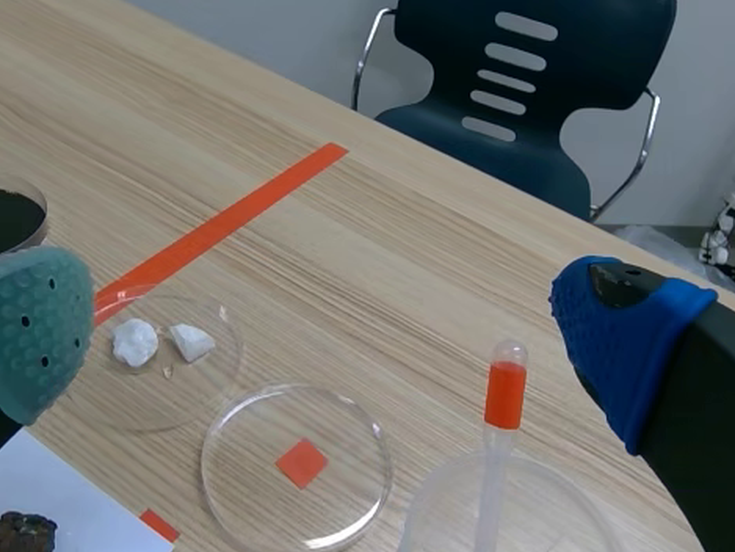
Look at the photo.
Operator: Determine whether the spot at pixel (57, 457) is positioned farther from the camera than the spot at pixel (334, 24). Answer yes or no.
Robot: no
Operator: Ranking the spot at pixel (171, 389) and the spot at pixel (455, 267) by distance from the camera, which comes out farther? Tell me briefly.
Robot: The spot at pixel (455, 267) sits farther back.
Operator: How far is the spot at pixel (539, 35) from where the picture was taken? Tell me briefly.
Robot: About 1061 millimetres from the camera.
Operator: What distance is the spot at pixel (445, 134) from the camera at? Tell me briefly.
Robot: Close to 1182 millimetres.
